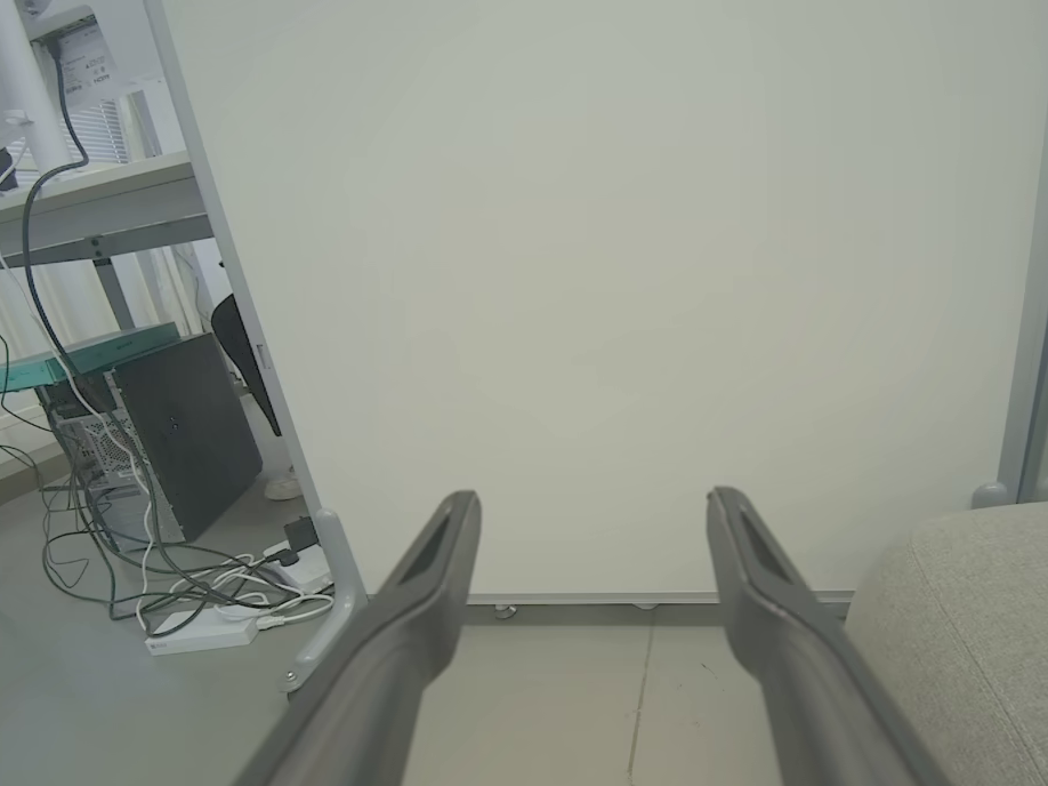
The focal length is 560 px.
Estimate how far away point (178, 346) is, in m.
1.40
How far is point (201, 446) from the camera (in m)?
1.45
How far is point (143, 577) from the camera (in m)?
1.19
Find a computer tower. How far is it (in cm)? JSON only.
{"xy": [168, 395], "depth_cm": 134.0}
